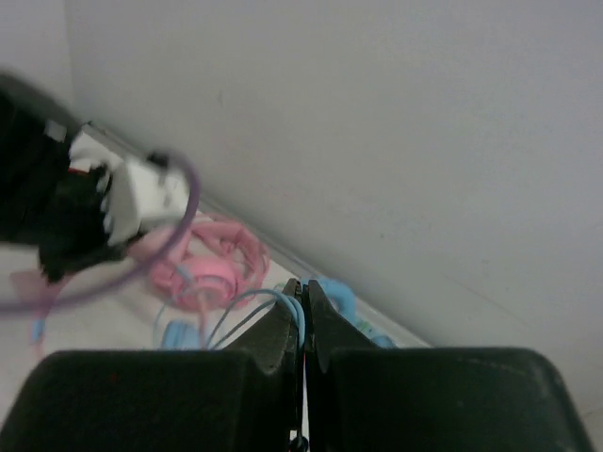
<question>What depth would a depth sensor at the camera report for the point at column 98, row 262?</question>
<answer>Roughly 31.8 centimeters</answer>
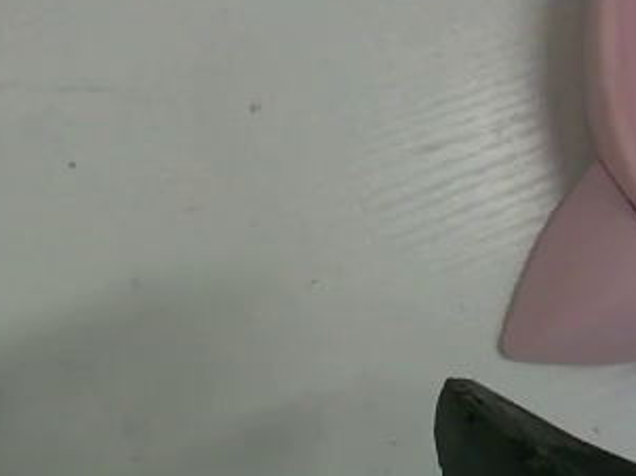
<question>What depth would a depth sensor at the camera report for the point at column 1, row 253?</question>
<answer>Roughly 21.8 centimeters</answer>
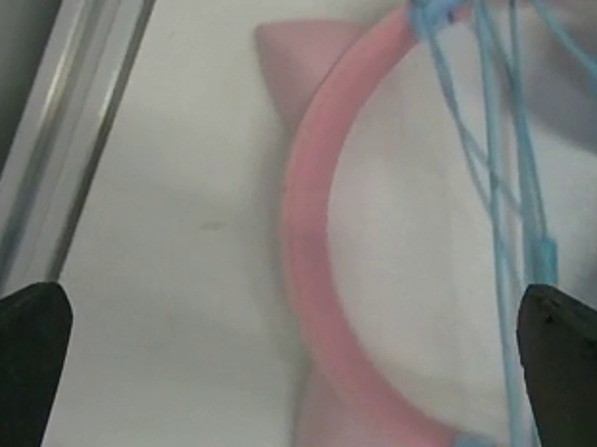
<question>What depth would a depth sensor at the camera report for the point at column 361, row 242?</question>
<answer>Roughly 28.3 centimeters</answer>
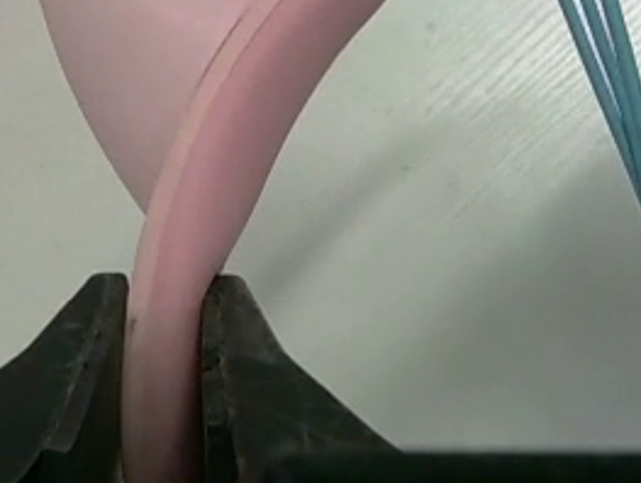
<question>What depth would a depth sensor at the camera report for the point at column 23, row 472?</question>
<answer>Roughly 7.2 centimeters</answer>
